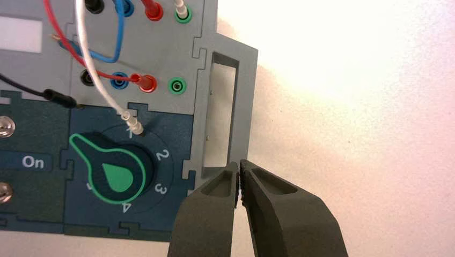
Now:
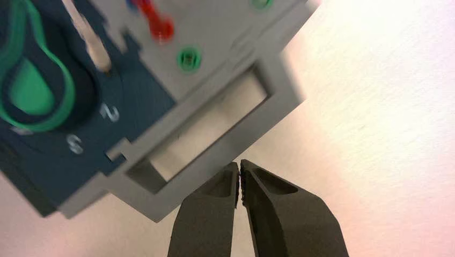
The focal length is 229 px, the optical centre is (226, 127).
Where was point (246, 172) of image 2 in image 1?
on the gripper
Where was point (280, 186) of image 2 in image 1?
on the gripper
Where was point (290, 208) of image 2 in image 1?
on the gripper
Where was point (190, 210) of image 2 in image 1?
on the gripper
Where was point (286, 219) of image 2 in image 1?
on the gripper
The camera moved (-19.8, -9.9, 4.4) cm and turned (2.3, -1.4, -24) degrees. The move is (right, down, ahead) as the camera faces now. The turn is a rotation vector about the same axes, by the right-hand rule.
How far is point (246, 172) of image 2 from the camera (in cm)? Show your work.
In image 1: it moves with the camera, so can't triangulate
Depth by eye ≈ 12.2 cm
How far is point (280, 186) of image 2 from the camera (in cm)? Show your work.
In image 1: it moves with the camera, so can't triangulate
Depth by eye ≈ 9.8 cm
